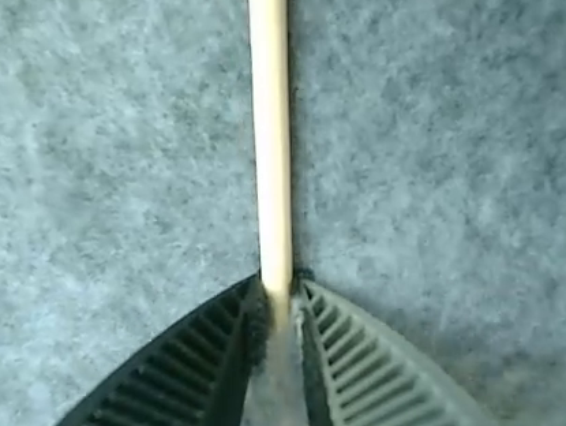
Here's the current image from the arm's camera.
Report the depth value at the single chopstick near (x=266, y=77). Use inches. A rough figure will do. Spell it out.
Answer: Four inches.
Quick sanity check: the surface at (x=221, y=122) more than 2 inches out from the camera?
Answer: Yes.
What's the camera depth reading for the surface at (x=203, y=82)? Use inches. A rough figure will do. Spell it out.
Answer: Four inches.
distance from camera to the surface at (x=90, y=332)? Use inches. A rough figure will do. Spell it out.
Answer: Five inches.
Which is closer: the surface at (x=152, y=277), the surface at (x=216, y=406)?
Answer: The surface at (x=216, y=406).
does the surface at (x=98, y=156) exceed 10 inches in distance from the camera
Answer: No.
